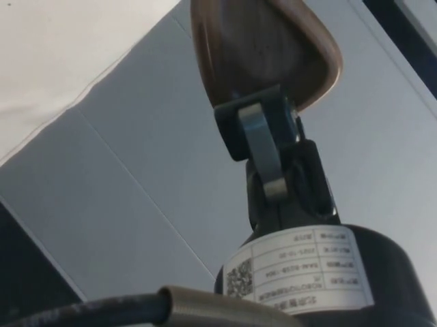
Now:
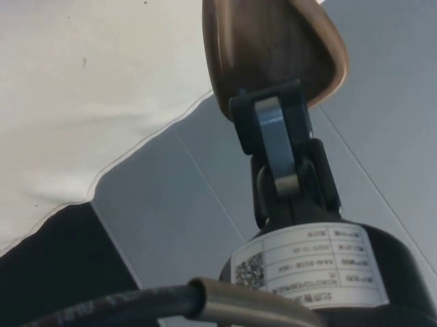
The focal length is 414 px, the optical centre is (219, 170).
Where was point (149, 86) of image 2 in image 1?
[32, 78]
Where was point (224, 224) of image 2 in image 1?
[141, 198]
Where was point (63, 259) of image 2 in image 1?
out of view
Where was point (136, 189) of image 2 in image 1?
[45, 172]
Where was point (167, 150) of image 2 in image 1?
[72, 129]
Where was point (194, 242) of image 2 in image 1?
[113, 218]
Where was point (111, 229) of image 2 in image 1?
[23, 216]
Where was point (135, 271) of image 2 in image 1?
[55, 255]
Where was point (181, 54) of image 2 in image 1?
[62, 44]
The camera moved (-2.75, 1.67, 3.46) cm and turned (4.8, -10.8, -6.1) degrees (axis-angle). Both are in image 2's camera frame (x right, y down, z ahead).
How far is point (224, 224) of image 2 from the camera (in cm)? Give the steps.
Same point in image 1: (141, 198)
Lens distortion: small
Corrected for the turn = (141, 198) rotated by (-4.8, 10.8, 6.1) degrees = (215, 228)
Disparity in x = 215 - 224 = -9 px, too small to triangulate
Depth: about 132.5 cm
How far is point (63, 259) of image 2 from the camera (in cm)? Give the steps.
Same point in image 1: out of view, so can't triangulate
Depth: about 132.0 cm
